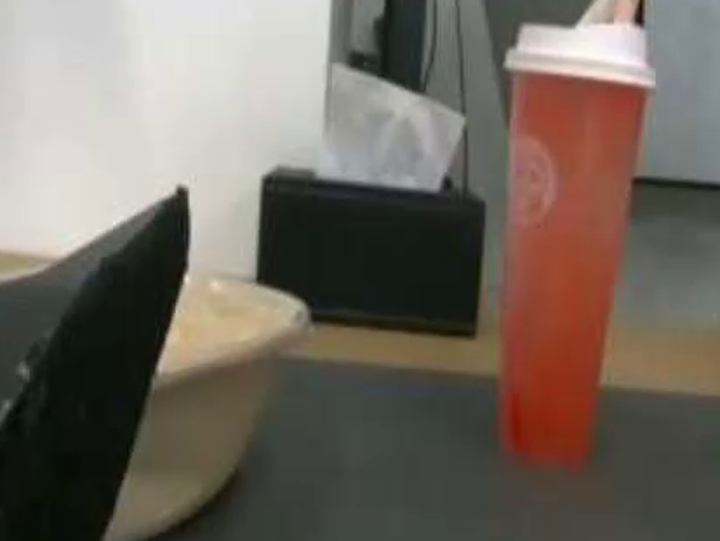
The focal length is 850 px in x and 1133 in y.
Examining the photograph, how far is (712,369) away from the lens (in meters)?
0.717

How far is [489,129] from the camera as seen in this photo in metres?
2.812

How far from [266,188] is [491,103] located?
2.169 metres

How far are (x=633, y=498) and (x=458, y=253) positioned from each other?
32.8cm

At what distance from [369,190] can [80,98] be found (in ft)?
1.130

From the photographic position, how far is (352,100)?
0.780m

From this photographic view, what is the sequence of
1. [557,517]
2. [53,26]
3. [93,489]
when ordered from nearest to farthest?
[93,489]
[557,517]
[53,26]

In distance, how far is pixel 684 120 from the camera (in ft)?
8.944

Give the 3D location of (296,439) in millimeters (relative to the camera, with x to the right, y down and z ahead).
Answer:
(-35, 73, 500)

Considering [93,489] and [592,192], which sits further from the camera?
[592,192]

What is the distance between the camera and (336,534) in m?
0.396

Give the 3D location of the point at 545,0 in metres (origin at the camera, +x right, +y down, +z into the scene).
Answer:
(0.449, -0.487, 1.987)

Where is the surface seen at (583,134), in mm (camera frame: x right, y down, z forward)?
(123, -56, 451)

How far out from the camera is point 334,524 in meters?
0.403

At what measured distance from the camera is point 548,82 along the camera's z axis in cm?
45.4

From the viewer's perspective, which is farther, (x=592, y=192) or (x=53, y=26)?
(x=53, y=26)

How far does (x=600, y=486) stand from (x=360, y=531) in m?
0.149

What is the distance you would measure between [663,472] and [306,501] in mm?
215

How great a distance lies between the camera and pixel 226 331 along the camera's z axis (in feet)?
1.524

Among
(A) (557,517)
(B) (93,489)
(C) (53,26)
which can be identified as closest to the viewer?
(B) (93,489)

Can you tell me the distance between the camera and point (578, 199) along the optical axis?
459 mm

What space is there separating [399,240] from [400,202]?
0.025m

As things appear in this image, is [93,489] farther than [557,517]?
No
